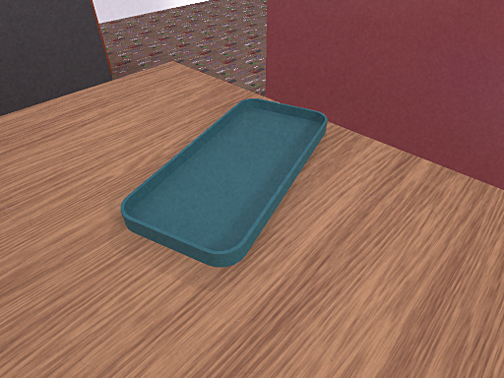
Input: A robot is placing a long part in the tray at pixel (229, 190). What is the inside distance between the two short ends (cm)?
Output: 30.2cm
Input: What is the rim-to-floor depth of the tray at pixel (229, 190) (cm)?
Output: 1.6cm
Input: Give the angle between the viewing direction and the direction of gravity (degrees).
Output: 50°
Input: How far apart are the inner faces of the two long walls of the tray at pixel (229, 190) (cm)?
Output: 13.9cm
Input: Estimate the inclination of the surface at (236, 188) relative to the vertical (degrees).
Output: 90°
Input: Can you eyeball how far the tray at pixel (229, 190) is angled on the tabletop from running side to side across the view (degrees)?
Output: 63°
